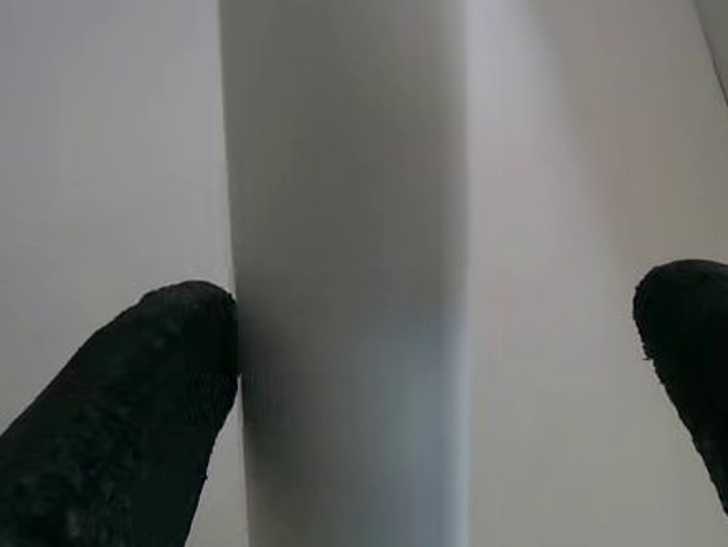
So how far is the point at (406, 19) from the point at (390, 136), in inches? Tell me briefly. Looks like 0.6 inches.
Could you figure out which of the point at (137, 447) and the point at (208, 299) is farther away? Answer in a sentence. The point at (208, 299) is the more distant one.
Range to the point at (406, 19), in inches? Tell me briefly. 3.4 inches or so.
Looking at this photo, what's the depth of the point at (709, 291), in inches? Answer in a sentence. It's 3.4 inches away.
What is the distance between the camera and the point at (679, 311), in inches? Tell me briefly. Roughly 3.5 inches from the viewpoint.
Tell me the distance from the camera to the point at (307, 139). Use inches. Answer in a sentence. Its depth is about 3.5 inches.
